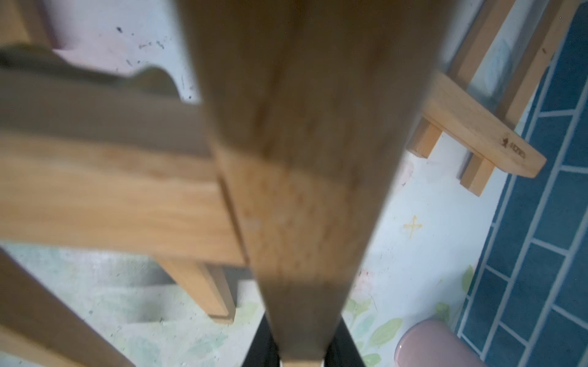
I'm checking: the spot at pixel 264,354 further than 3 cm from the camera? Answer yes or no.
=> yes
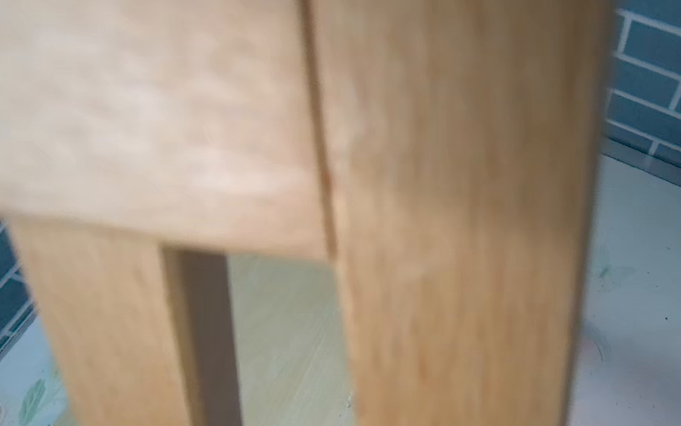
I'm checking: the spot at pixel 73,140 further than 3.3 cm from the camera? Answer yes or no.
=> yes
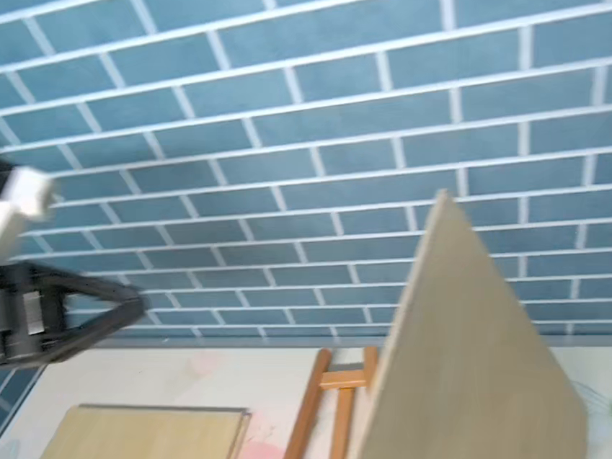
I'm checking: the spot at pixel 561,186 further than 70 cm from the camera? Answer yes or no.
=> no
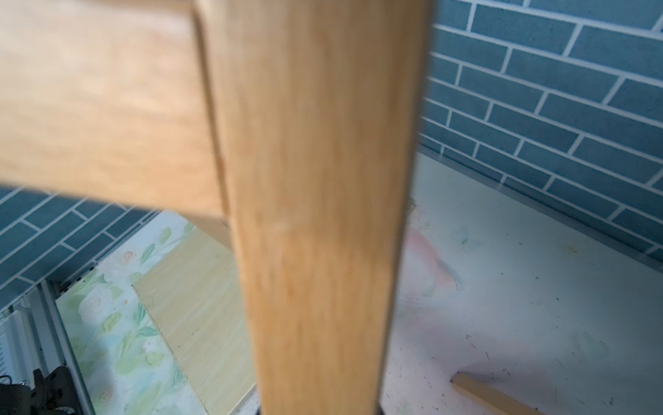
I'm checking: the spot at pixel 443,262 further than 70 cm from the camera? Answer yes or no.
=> no
